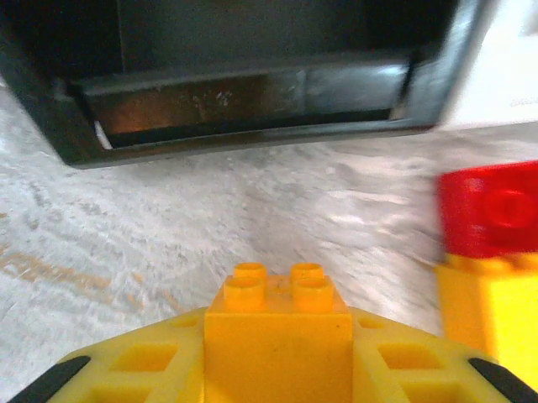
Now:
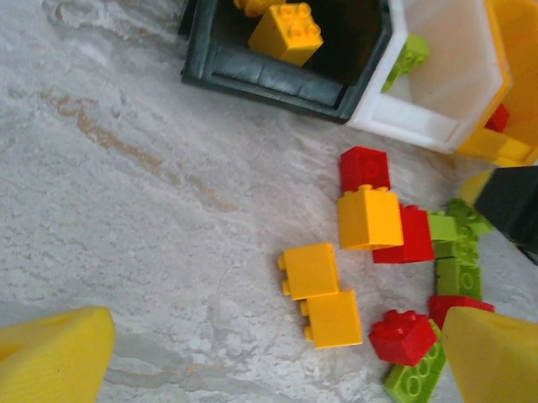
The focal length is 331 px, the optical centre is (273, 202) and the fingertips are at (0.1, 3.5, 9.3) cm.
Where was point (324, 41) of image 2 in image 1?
out of view
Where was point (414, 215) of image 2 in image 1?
out of view
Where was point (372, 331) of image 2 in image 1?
out of view
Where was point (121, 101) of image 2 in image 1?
[36, 200]
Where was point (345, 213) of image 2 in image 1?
[449, 301]
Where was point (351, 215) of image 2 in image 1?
[462, 311]
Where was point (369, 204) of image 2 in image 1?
[494, 310]
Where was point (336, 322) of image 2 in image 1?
out of view
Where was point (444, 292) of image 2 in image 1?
out of view
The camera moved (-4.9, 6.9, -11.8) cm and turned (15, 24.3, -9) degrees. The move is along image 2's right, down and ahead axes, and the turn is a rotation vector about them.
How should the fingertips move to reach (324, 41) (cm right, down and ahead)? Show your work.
Match in image 1: out of view, so can't triangulate
Depth ≈ 26.2 cm
Right of the camera = (x − centre x) × depth / focal length = (324 − 273) × 26.2 / 331 = 4.0 cm
Down from the camera = (y − centre y) × depth / focal length = (41 − 202) × 26.2 / 331 = -12.7 cm
From the fingertips = (right, down, depth) − fingertips = (4.0, -12.7, 26.2) − (0.1, 3.5, 9.3) = (3.9, -16.2, 16.9) cm
If I closed now, would that point be between the fingertips? no
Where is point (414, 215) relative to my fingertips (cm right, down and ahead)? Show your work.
Match in image 1: out of view, so can't triangulate
Depth ≈ 24.5 cm
Right of the camera = (x − centre x) × depth / focal length = (414 − 273) × 24.5 / 331 = 10.4 cm
Down from the camera = (y − centre y) × depth / focal length = (215 − 202) × 24.5 / 331 = 1.0 cm
From the fingertips = (right, down, depth) − fingertips = (10.4, 1.0, 24.5) − (0.1, 3.5, 9.3) = (10.3, -2.5, 15.2) cm
If I closed now, would that point be between the fingertips? no
